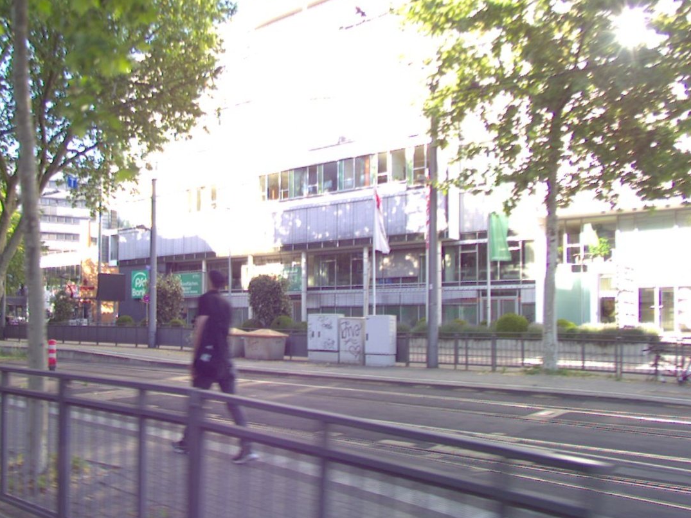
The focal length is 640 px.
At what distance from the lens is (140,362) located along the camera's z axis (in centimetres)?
1802

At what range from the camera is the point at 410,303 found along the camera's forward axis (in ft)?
150

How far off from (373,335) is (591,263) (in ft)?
87.0

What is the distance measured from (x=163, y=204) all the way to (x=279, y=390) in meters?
49.3

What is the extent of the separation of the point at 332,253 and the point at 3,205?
24043 millimetres

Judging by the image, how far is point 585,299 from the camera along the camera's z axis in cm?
3976

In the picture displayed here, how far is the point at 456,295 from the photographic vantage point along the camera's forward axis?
4382 centimetres

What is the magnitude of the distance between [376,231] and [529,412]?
91.1 feet

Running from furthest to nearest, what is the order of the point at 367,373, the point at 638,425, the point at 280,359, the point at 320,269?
the point at 320,269
the point at 280,359
the point at 367,373
the point at 638,425

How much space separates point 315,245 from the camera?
48.4m

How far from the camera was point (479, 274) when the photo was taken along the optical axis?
43426 mm

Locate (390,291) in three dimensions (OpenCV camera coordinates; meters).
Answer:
(3.00, 2.21, 45.71)

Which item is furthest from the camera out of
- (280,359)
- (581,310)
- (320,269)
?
(320,269)

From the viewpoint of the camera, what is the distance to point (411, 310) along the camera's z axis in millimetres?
45570

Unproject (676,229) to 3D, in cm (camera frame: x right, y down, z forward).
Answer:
(1743, -147, 3769)

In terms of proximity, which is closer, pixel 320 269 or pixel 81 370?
pixel 81 370

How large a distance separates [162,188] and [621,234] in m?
38.0

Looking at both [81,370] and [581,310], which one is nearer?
[81,370]

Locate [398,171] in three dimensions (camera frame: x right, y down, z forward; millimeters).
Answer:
(3558, -5969, 46645)

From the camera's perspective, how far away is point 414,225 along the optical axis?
144 feet

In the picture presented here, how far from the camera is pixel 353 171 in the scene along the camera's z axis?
4697 centimetres

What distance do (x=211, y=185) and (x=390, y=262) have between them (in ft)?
58.5

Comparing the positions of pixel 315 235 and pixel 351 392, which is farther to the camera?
pixel 315 235
